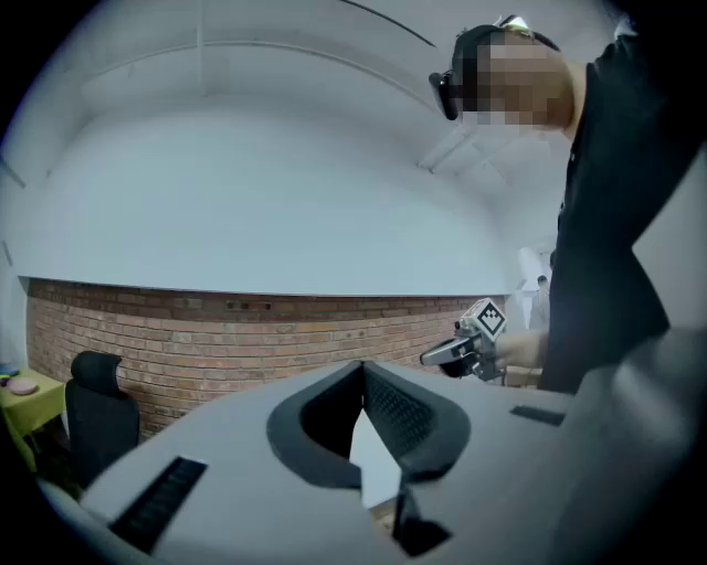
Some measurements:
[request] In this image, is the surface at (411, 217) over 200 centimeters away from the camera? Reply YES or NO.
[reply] NO
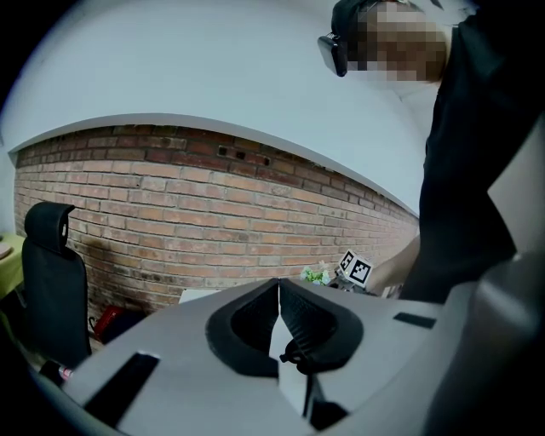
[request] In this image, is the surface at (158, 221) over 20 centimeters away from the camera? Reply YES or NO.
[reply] YES
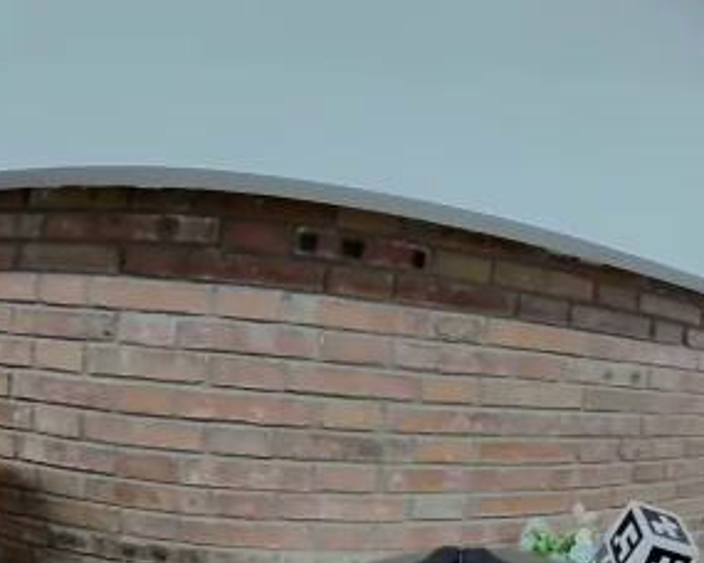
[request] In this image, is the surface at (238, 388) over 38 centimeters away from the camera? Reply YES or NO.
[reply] YES
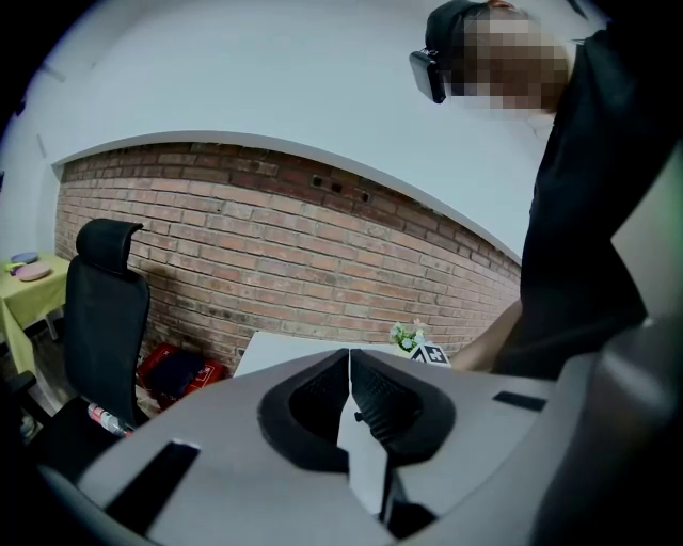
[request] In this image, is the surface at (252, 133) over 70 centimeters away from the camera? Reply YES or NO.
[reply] NO
